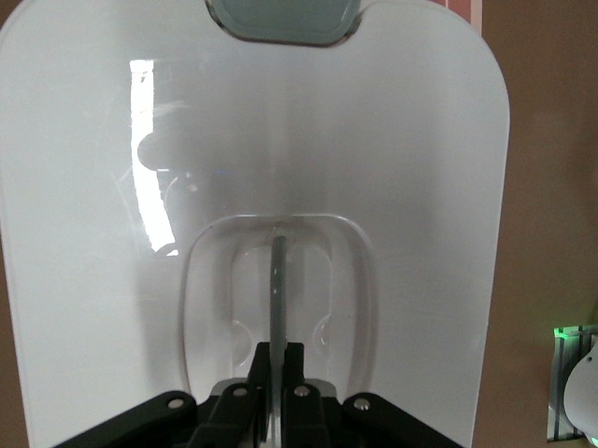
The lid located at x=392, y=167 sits 0.238 m from the camera.
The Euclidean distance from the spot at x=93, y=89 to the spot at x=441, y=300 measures 0.259 m.
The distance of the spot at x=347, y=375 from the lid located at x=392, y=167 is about 0.141 m.
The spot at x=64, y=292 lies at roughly 0.208 m from the camera.
